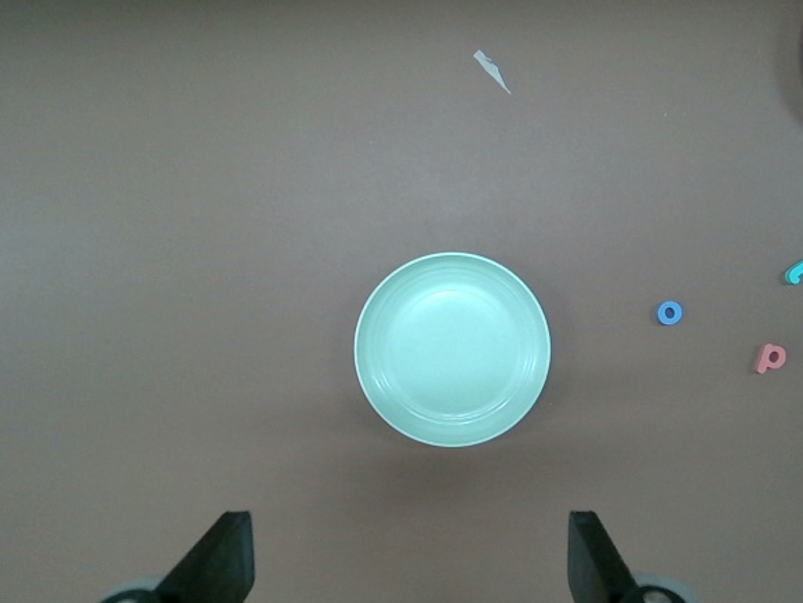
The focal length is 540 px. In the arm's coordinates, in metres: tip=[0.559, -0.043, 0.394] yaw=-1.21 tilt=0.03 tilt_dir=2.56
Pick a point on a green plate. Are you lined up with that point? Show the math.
Green plate: at (451, 331)
Going straight down, the gripper lands at: (446, 339)
Offset right in the picture ≈ 0.006 m
Offset up in the picture ≈ 0.008 m
Picture right, in the arm's axes = (cos(yaw), sin(yaw)) = (cos(-1.21), sin(-1.21)) = (0.353, -0.936)
Picture up, in the arm's axes = (-sin(yaw), cos(yaw)) = (0.936, 0.353)
Move = offset right · picture right + offset up · picture up = 0.006 · (0.353, -0.936) + 0.008 · (0.936, 0.353) = (0.010, -0.003) m
New position = tip + move = (0.559, -0.043) + (0.010, -0.003) = (0.569, -0.046) m
Distance to move = √(0.010² + (-0.003)²) = 0.010 m
Lined up (within 0.02 m)? 0.010 < 0.02, so yes
